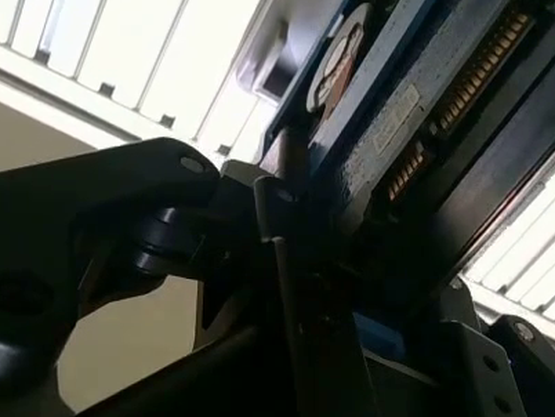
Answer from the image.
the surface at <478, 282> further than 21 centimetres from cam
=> yes
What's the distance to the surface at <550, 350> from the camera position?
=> 0.107 metres
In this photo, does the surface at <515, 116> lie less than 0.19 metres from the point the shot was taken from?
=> yes
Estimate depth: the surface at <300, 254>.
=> 0.095 metres
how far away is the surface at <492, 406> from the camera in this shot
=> 0.079 metres
